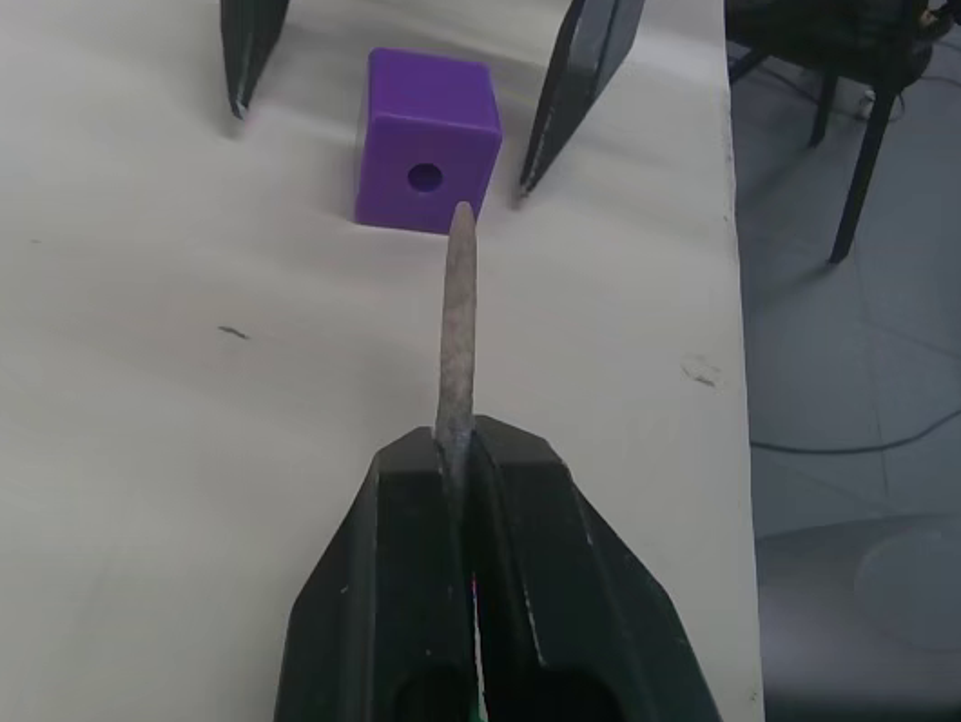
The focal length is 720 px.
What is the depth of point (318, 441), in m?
0.125
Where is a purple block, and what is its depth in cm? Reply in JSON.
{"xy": [432, 113], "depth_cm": 14.8}
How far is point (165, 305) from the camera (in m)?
0.140
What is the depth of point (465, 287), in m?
0.109
